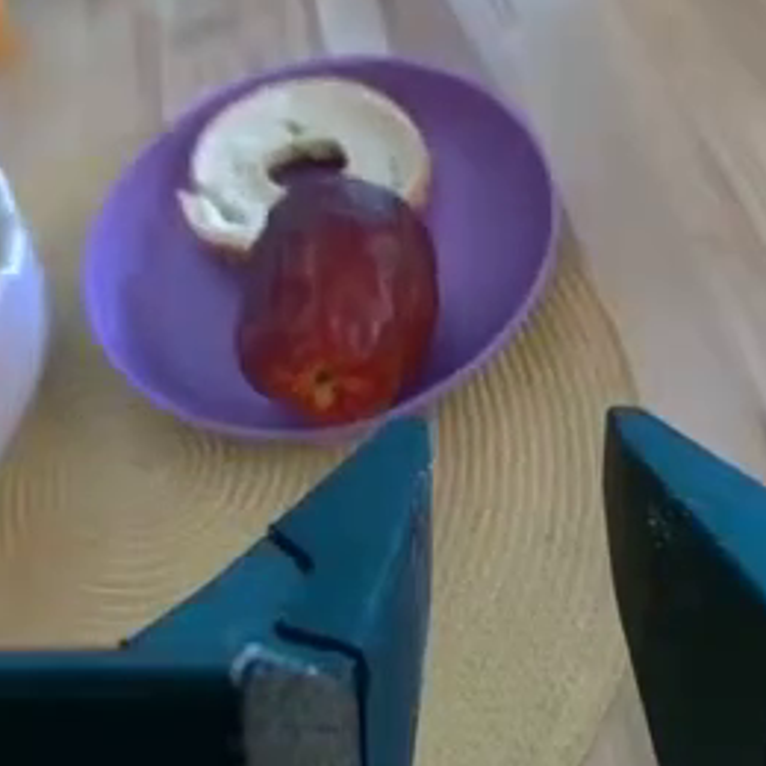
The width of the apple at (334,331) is 7 centimeters.
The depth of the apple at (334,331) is 31 centimeters.
